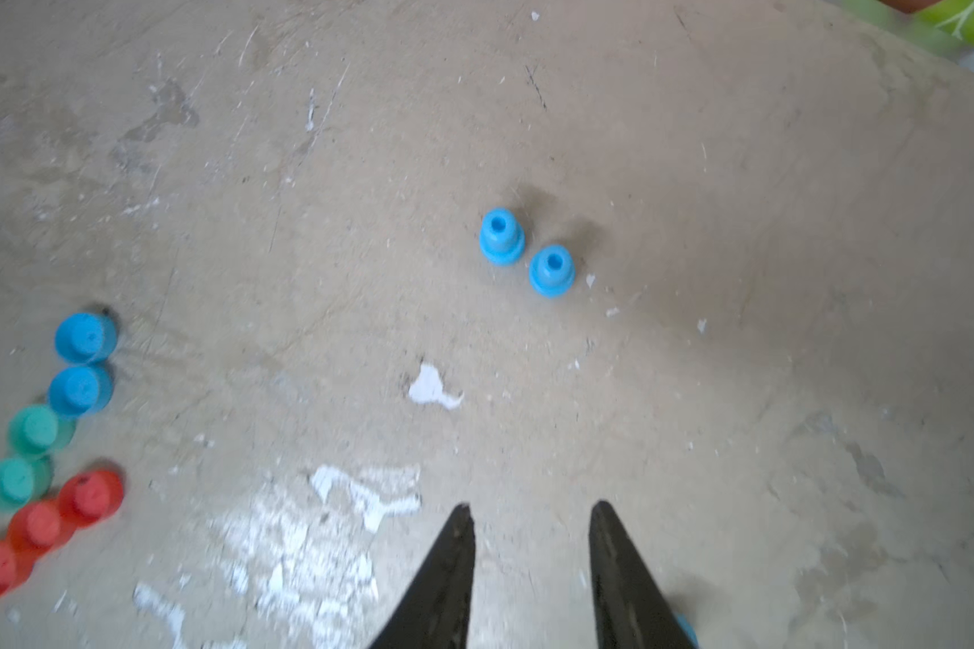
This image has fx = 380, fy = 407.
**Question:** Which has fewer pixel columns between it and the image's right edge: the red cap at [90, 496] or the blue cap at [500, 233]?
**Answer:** the blue cap

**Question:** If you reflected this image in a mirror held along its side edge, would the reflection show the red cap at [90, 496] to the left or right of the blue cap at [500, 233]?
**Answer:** right

